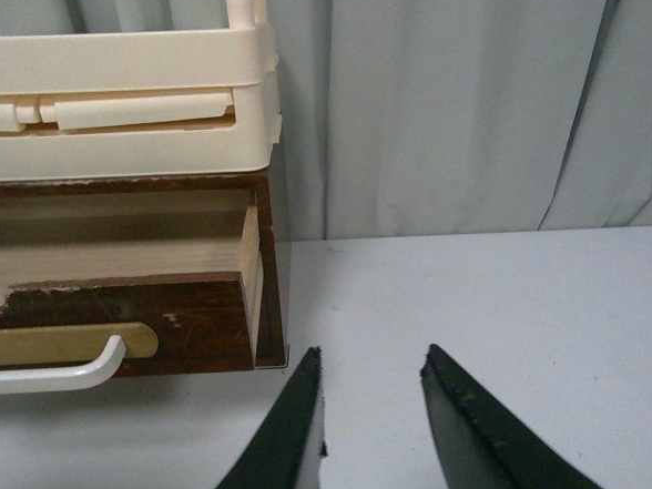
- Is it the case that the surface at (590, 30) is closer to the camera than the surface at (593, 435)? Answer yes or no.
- No.
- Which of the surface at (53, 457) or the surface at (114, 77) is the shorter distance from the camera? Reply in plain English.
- Going with the surface at (114, 77).
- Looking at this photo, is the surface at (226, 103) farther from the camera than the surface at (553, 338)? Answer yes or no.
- No.
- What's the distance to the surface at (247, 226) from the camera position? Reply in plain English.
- 14.0 inches, roughly.
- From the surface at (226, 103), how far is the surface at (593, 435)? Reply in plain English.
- Just about 17.0 inches.
